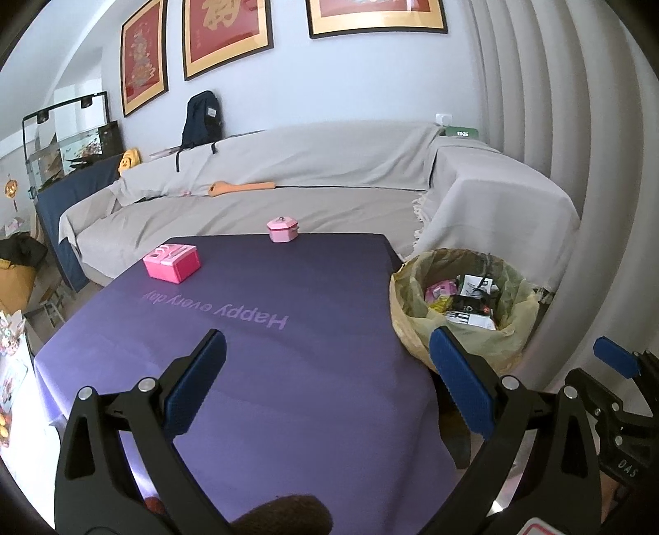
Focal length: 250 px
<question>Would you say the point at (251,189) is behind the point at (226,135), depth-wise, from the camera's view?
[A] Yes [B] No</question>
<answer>B</answer>
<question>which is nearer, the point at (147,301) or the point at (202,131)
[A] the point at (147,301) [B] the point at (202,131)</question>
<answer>A</answer>
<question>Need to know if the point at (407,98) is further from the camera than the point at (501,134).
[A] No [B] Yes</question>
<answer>B</answer>
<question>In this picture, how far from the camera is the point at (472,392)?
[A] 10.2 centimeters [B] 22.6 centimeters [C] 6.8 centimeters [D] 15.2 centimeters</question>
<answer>C</answer>
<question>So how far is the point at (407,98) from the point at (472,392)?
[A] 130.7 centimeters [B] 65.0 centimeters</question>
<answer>A</answer>
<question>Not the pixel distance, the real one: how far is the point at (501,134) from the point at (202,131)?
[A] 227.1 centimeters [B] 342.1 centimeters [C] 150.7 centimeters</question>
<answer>C</answer>
